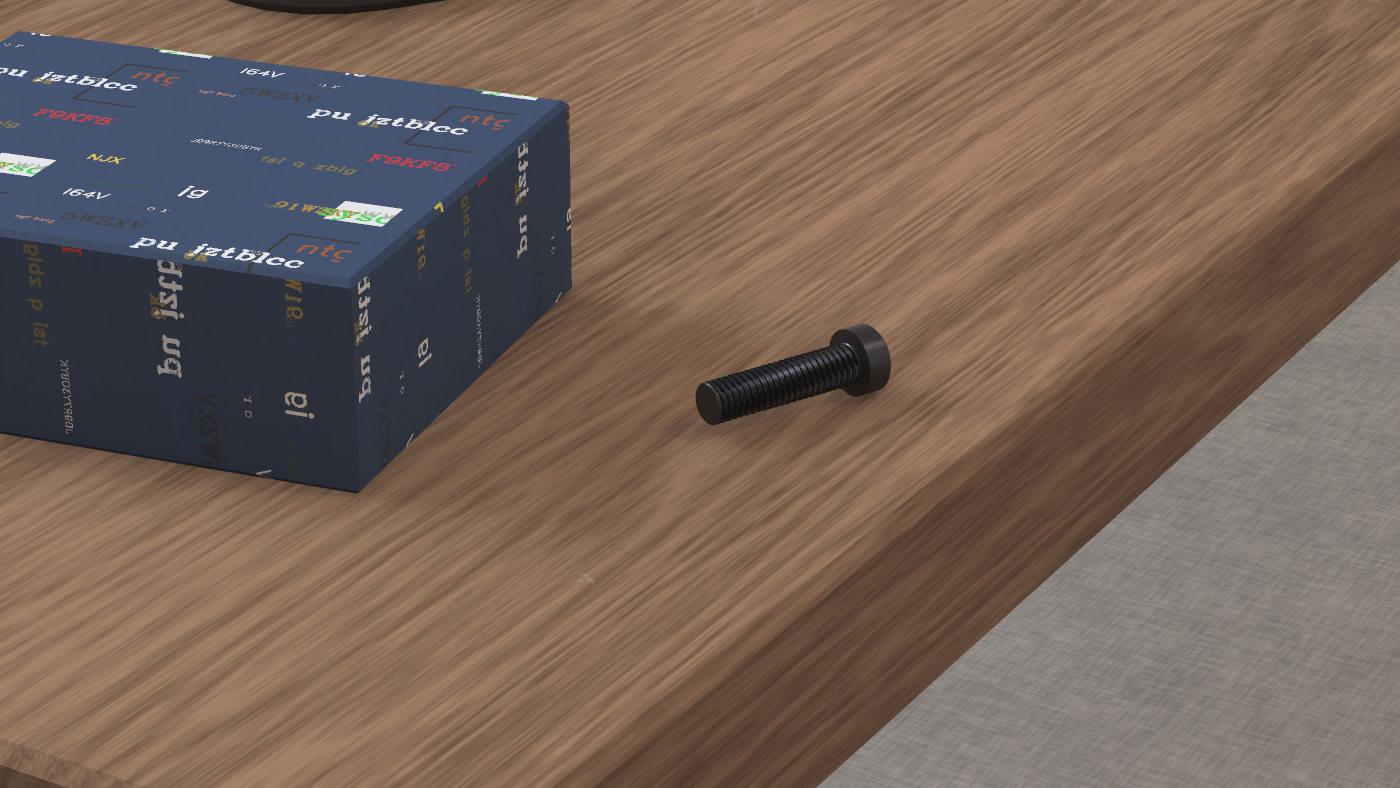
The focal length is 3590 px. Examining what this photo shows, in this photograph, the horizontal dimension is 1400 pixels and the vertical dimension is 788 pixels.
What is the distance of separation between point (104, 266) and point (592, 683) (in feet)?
0.299

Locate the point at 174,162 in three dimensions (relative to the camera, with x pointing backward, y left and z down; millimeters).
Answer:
(-479, 70, -31)

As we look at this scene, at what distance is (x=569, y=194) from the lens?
0.508 metres

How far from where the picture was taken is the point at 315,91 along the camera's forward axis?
1.657 ft

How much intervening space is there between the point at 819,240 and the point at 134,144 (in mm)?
106

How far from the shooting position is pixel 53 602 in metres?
0.428

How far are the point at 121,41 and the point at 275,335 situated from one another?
18.1 cm

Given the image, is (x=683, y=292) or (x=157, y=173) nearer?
(x=157, y=173)

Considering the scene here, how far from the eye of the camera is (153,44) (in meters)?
0.614

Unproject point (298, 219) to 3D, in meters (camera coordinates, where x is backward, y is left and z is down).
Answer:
(-0.461, 0.052, -0.022)

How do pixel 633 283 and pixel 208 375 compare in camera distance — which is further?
pixel 633 283

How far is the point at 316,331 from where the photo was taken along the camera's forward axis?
1.463 ft

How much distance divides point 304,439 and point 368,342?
0.015m

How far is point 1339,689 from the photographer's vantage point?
1712mm

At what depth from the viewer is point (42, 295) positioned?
1.504 ft

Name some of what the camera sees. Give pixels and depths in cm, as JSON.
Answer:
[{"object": "box", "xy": [262, 254], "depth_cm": 45.0}]

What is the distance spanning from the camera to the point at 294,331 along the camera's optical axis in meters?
0.447

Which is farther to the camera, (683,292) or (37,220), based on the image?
(683,292)
